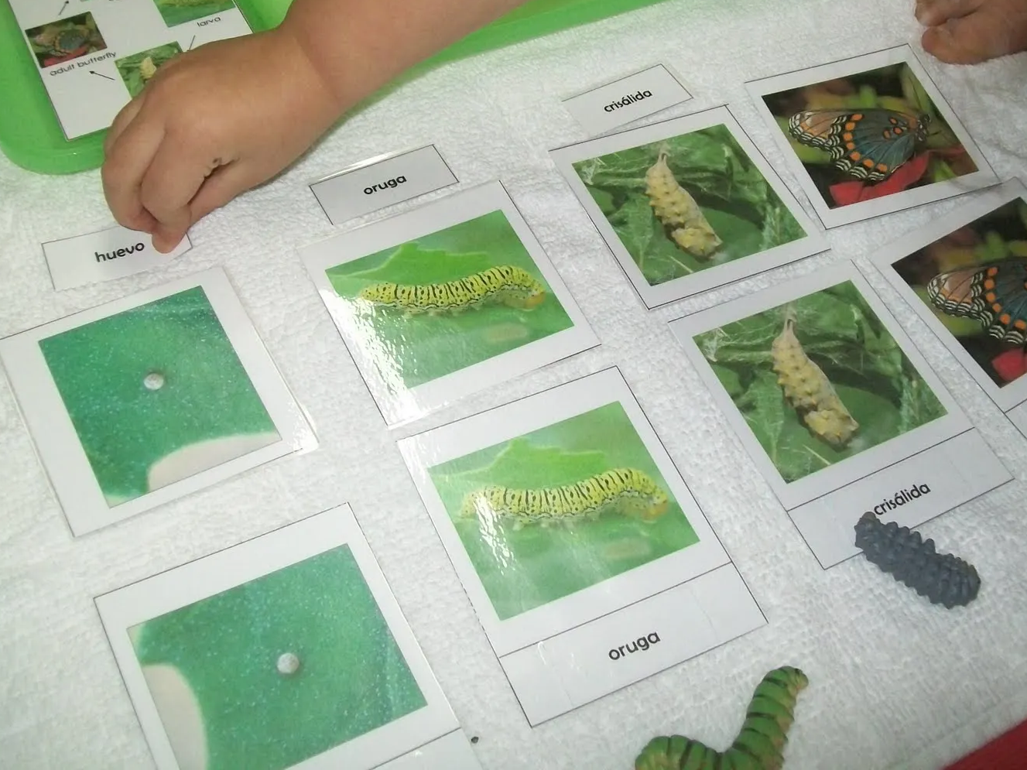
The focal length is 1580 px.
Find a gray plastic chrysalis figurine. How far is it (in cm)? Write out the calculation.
Position in the image: (917, 562)
Opposite edges: (855, 525), (973, 597)
Apparent span = √((973 - 855)² + (597 - 525)²) = 138 px
Actual span ≈ 4.5 cm
Distance = focal length × actual span / apparent span = 1580 × 4.5 / 138 = 51.5 cm
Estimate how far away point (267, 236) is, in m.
0.561
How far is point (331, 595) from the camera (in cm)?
49.5
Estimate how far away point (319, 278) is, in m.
0.553
